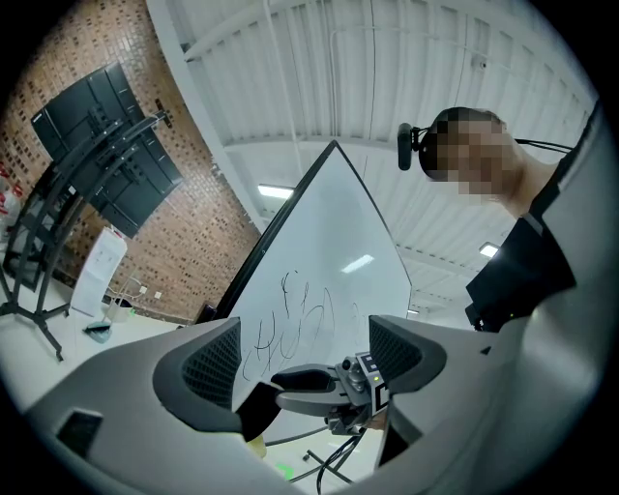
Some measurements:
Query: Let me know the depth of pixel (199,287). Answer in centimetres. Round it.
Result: Roughly 214 cm
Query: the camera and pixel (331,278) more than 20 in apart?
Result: No
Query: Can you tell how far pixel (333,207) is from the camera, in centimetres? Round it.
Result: Roughly 39 cm
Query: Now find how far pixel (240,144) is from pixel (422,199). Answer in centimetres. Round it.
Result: Roughly 262 cm
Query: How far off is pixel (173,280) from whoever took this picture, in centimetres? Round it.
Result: Roughly 165 cm
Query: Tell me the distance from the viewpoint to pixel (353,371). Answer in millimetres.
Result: Roughly 185 mm
